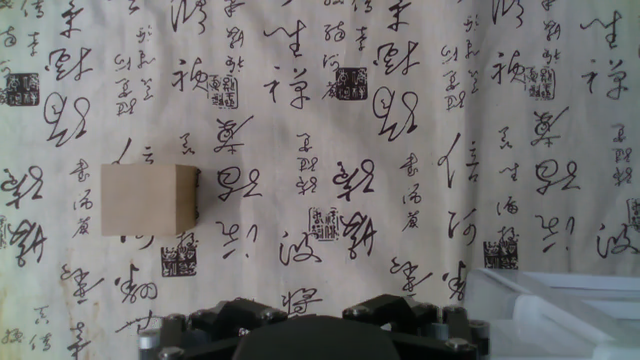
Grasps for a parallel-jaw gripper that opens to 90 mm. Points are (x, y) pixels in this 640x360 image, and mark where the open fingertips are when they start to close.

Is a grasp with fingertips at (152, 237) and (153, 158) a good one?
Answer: Yes

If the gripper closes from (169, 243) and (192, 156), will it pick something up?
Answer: Yes

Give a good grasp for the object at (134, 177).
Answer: [[151, 154], [155, 241]]

